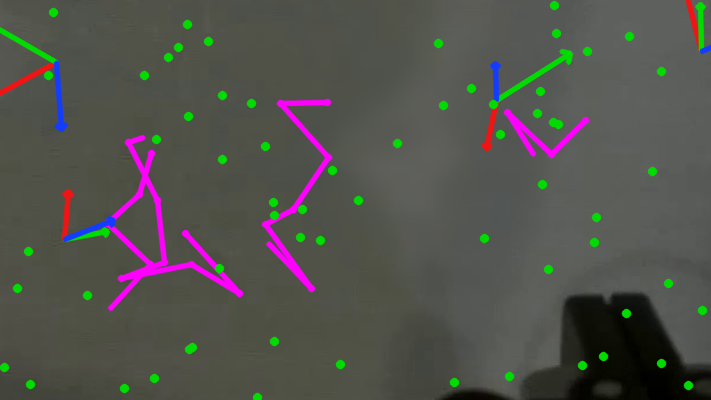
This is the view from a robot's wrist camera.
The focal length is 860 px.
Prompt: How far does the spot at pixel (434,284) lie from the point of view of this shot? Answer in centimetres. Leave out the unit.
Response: 34.0

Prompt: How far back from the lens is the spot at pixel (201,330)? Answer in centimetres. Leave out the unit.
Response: 30.7

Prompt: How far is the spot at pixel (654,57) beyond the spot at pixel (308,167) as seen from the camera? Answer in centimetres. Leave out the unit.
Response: 7.0

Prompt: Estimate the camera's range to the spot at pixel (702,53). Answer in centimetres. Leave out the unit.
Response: 41.2

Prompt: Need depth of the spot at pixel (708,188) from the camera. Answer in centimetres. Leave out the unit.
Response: 39.9

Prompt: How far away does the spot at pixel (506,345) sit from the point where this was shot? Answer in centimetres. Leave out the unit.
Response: 34.6

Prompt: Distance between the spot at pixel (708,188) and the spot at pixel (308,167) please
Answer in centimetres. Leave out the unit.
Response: 19.9

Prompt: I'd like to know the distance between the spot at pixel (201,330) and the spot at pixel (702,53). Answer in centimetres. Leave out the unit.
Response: 27.4

